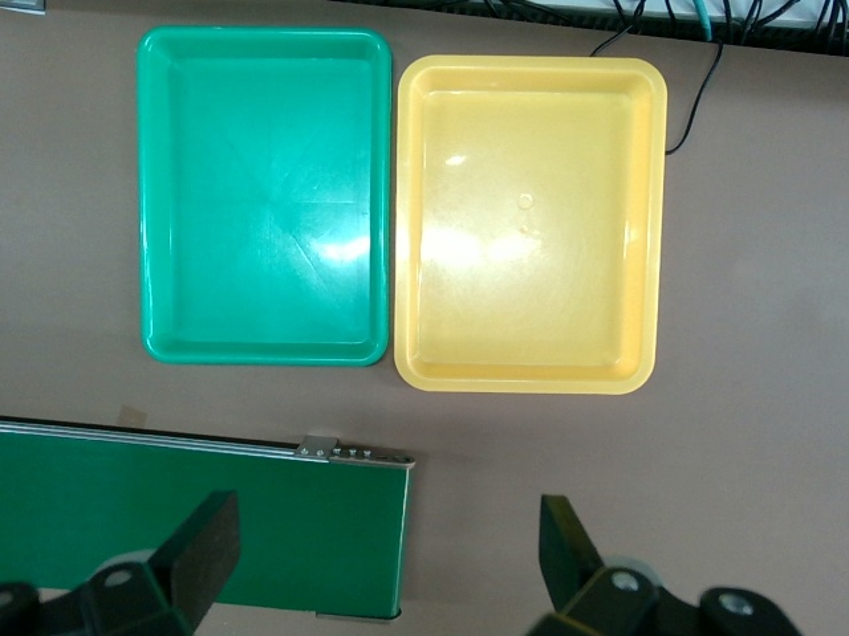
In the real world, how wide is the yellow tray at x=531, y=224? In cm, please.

26.6 centimeters

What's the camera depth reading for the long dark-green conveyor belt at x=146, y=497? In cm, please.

48.7 centimeters

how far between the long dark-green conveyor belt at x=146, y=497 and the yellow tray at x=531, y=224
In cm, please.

46.7 centimeters

